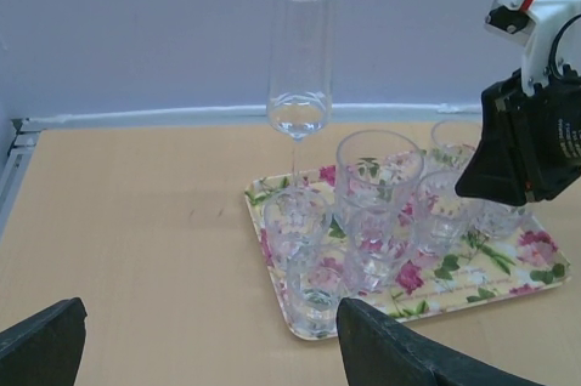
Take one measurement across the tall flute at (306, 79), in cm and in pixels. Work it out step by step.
True size ≈ 5.2 cm
Opposite edges: (270, 78), (330, 80)
Size in pixels = √((330 - 270)² + (80 - 78)²) = 60 px
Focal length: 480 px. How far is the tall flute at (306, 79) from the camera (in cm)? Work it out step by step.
Depth = focal length × true size / size in pixels = 480 × 5.2 / 60 = 41.6 cm
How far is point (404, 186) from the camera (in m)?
0.55
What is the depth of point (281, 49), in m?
0.38
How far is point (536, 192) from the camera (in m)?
0.37
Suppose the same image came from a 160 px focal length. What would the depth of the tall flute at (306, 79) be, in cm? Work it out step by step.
Depth = focal length × true size / size in pixels = 160 × 5.2 / 60 = 13.9 cm
